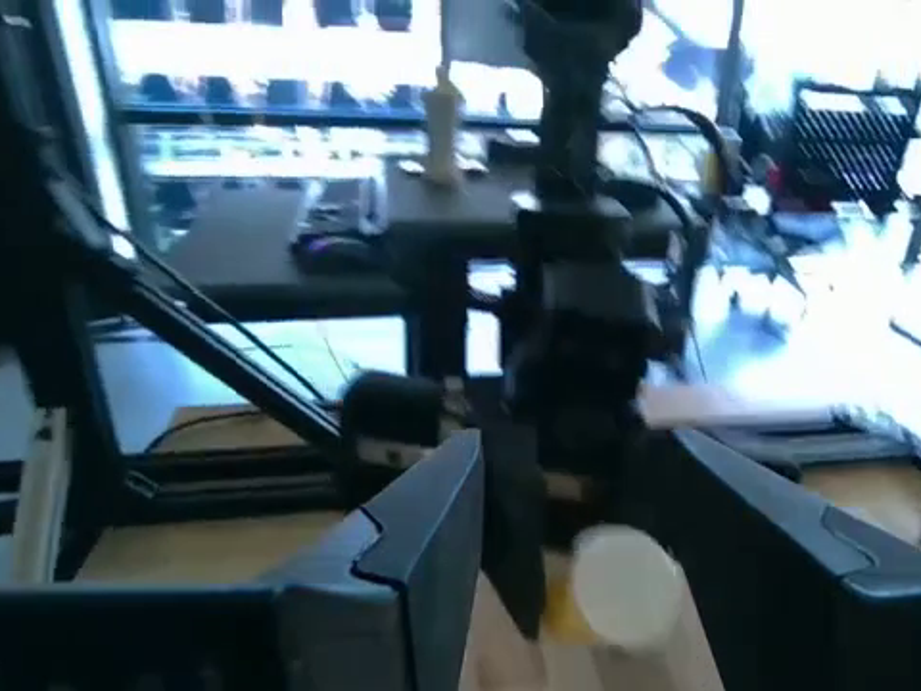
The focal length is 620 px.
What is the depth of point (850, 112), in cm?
205.1
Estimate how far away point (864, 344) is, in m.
2.957
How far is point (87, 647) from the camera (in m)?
0.034
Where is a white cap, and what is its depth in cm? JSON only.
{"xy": [630, 584], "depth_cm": 14.9}
